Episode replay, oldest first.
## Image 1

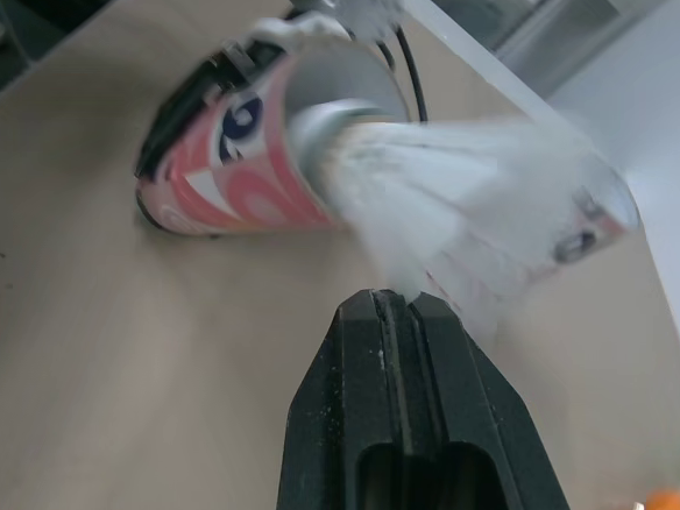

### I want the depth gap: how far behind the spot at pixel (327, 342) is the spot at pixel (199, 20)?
28 cm

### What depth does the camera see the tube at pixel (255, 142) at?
16 cm

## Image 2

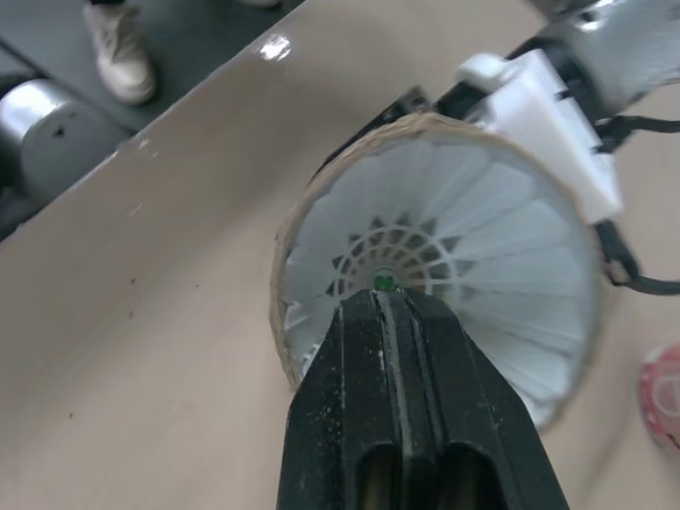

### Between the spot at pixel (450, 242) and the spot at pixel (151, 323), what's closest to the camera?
The spot at pixel (450, 242)

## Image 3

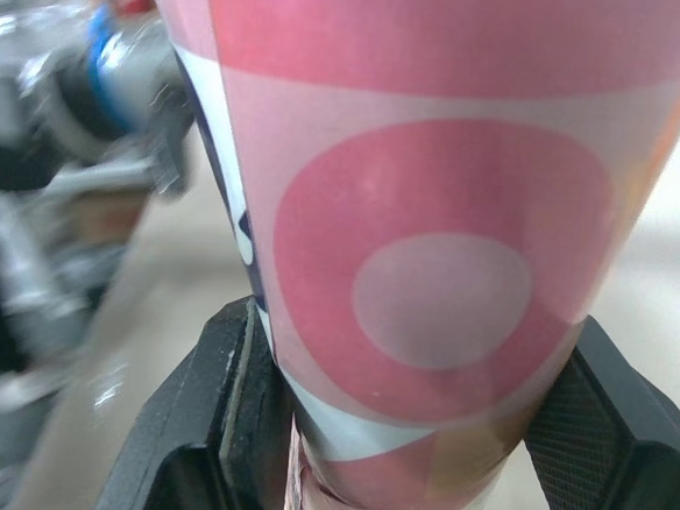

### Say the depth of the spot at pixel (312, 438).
7 cm

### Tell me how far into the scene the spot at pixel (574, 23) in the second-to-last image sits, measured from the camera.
16 cm

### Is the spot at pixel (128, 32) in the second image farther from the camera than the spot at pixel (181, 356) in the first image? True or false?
True

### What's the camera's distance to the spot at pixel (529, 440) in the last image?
7 cm

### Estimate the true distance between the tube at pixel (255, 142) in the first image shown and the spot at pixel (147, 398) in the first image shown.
13 cm

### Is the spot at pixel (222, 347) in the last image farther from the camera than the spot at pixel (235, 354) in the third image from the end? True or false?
False

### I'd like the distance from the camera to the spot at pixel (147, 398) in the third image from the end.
21 cm

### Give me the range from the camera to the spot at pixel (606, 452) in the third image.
6 cm

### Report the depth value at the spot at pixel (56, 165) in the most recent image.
29 cm

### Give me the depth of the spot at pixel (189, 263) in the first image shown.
25 cm

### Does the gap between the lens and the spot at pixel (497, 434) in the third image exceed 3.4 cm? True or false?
True

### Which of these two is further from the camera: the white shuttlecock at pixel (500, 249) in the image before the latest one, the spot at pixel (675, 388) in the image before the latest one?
The spot at pixel (675, 388) in the image before the latest one

